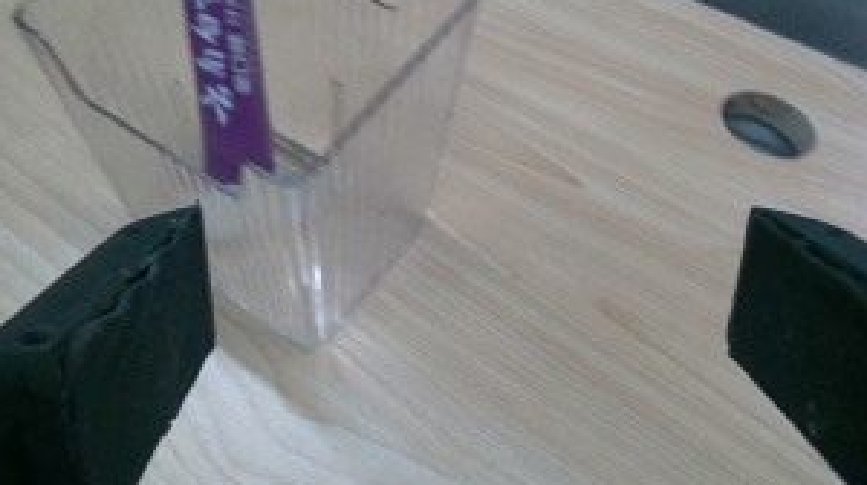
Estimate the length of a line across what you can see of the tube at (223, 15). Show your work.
True size ≈ 2.2 cm
Endpoints: (187, 19), (253, 12)
Size in the image = √((253 − 187)² + (19 − 12)²) = 66 px
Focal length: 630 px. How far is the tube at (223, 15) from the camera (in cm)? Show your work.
Depth = focal length × true size ÷ size in the image = 630 × 2.2 ÷ 66 = 21.0 cm
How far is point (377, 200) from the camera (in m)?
0.202
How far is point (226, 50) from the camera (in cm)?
21.0
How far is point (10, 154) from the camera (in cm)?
28.3
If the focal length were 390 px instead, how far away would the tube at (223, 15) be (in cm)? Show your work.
Depth = focal length × true size ÷ size in the image = 390 × 2.2 ÷ 66 = 13.0 cm
